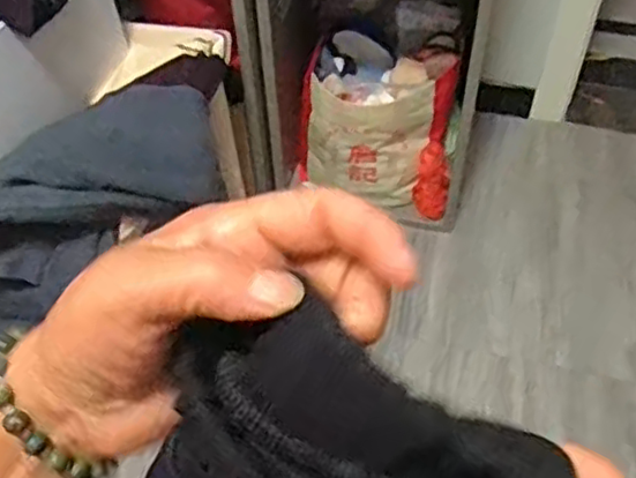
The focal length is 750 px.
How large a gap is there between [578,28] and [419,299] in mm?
639

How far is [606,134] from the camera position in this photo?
1.610 meters

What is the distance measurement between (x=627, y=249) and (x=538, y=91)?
395 millimetres

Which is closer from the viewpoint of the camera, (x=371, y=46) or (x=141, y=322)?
(x=141, y=322)

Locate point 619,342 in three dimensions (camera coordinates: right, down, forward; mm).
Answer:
(515, 177, 1261)

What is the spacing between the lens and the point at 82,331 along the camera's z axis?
9.04 inches

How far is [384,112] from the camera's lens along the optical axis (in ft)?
4.108

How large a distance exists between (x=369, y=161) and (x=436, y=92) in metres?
0.169

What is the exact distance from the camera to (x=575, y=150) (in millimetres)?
1576

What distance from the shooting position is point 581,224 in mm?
1461

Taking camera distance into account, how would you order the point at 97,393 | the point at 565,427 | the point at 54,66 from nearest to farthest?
the point at 97,393 < the point at 54,66 < the point at 565,427

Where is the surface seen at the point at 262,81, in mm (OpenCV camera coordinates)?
(-91, -261, 1260)

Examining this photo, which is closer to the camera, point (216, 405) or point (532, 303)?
point (216, 405)

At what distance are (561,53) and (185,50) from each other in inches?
31.21

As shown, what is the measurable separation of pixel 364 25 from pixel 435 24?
0.423ft

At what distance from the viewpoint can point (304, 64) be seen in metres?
1.401

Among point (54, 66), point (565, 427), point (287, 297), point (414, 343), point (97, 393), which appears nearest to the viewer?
point (287, 297)

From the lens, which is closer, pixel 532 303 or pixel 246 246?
pixel 246 246

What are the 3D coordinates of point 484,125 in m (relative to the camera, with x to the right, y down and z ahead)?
(0.359, -0.245, 1.617)

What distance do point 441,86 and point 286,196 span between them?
3.540 ft

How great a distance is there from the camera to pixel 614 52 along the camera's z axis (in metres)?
1.815

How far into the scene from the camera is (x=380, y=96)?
1248mm

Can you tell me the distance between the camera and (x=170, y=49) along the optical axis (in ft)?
3.600
